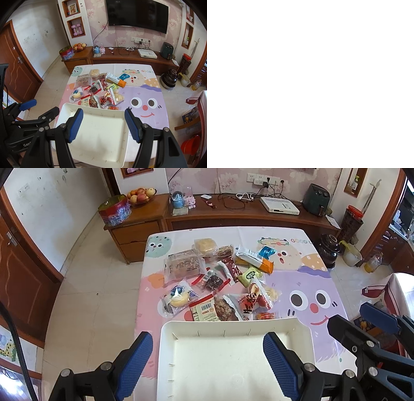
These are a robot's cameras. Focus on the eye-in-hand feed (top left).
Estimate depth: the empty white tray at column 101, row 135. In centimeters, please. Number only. 31.9
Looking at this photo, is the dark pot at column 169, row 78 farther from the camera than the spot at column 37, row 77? No.
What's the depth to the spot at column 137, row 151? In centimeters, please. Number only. 24.9
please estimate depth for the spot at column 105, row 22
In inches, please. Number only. 38.9
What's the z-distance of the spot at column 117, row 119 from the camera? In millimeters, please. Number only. 356
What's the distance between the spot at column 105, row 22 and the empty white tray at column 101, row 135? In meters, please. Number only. 1.498
